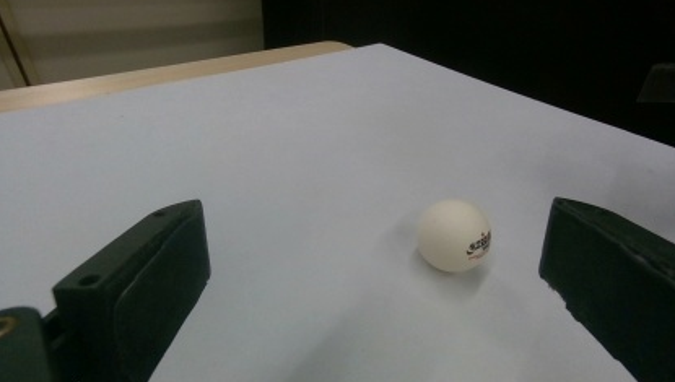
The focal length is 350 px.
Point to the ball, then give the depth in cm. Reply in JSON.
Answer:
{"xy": [454, 236], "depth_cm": 17.8}

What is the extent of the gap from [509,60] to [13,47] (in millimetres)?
1437

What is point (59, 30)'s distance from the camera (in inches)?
44.92

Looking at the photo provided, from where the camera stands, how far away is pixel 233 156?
0.876 ft

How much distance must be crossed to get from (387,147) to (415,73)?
204mm

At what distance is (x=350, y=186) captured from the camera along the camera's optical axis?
255 millimetres

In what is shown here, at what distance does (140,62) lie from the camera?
4.402ft

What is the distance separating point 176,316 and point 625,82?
2.788 feet

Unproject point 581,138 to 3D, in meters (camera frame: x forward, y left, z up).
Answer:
(0.365, -0.255, 0.054)

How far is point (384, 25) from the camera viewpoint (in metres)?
1.085

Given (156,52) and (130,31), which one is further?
(156,52)

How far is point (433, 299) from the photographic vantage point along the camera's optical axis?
186 millimetres

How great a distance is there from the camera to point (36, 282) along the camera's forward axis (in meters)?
0.167

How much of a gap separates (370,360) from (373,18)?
114.4 cm

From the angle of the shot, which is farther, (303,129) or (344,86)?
(344,86)

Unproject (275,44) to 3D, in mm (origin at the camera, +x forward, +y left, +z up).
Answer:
(1329, 234, 553)

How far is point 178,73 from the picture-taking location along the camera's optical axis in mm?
424

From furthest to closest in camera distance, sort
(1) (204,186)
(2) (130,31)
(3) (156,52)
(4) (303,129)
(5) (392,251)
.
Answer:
1. (3) (156,52)
2. (2) (130,31)
3. (4) (303,129)
4. (1) (204,186)
5. (5) (392,251)
